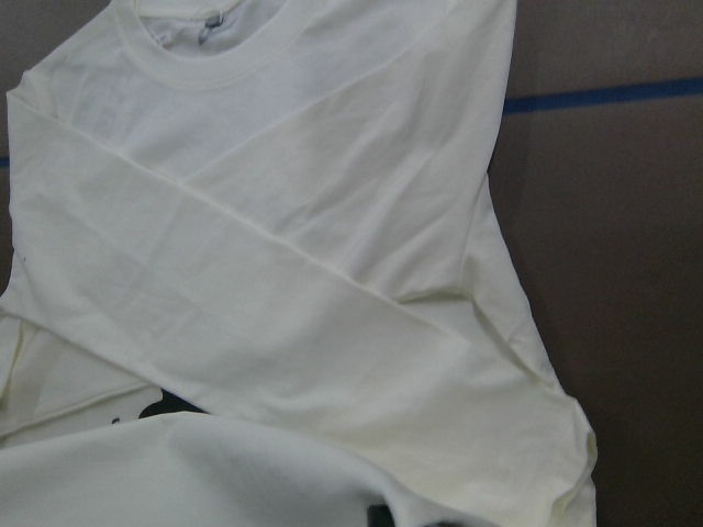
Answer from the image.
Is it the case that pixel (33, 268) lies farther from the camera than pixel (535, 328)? Yes.
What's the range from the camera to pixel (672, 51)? Depth: 0.285 m.
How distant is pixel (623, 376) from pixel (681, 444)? It comes to 0.044 m.
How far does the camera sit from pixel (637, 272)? Looks like 0.285 m.
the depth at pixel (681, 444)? Maybe 0.272 m.
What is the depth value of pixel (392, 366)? Roughly 0.317 m.
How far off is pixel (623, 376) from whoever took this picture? Somewhere near 0.283 m.
